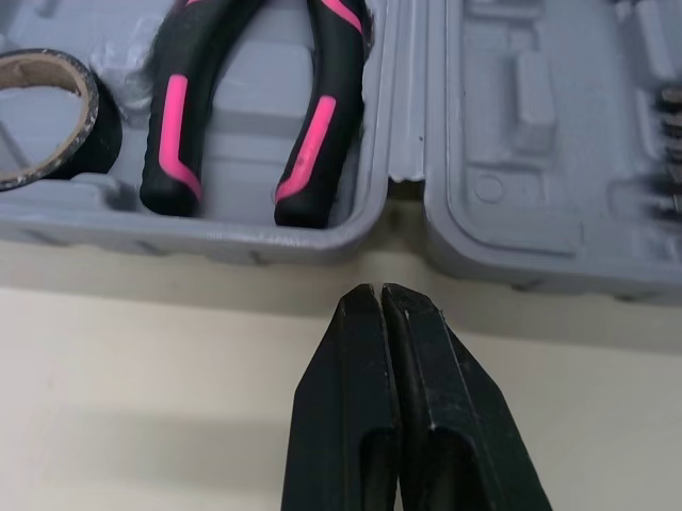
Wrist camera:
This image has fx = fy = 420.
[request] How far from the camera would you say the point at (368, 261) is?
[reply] The z-distance from the camera to the point at (368, 261) is 0.103m.
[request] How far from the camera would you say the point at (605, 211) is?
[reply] The z-distance from the camera to the point at (605, 211) is 0.102m.
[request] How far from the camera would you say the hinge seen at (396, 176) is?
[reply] The z-distance from the camera to the hinge seen at (396, 176) is 0.091m.
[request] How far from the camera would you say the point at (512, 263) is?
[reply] The z-distance from the camera to the point at (512, 263) is 0.082m.
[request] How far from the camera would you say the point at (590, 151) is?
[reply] The z-distance from the camera to the point at (590, 151) is 0.106m.
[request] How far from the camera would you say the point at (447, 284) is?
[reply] The z-distance from the camera to the point at (447, 284) is 0.100m.
